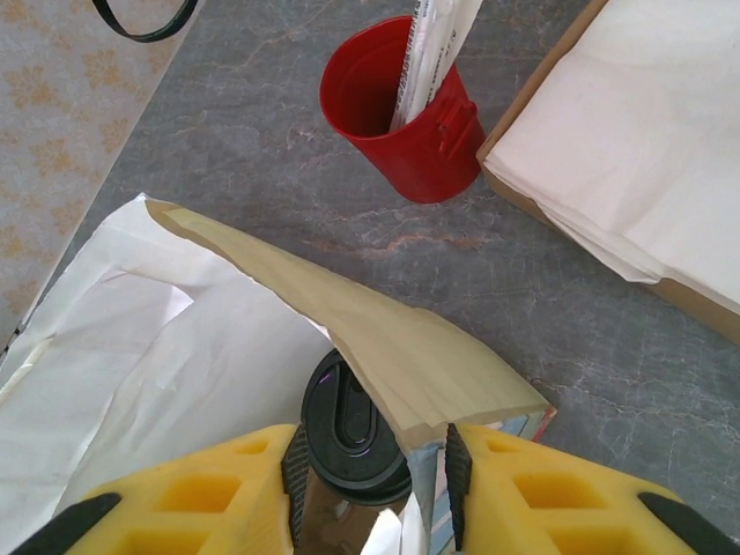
If a hook dragged the cardboard box near x=723, y=320 horizontally until it lined up with the picture's centre, would it move left or right? left
In which direction, right or left, would the cardboard box near x=723, y=320 travel across the frame if it were brought toward the middle? left
